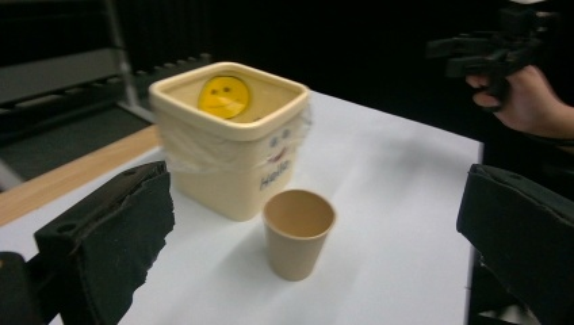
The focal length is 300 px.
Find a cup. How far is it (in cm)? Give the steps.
Pixel: (299, 217)
Opposite edges: (274, 269), (309, 193)
Size in the image = sqrt((309 - 274)**2 + (269 - 193)**2) = 84 px
True size ~ 9.2 cm
Distance from the camera = focal length * true size / size in the image = 300 * 9.2 / 84 = 32.9 cm
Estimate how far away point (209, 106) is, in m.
0.46
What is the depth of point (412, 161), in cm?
54.1
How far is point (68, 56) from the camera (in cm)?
164.3
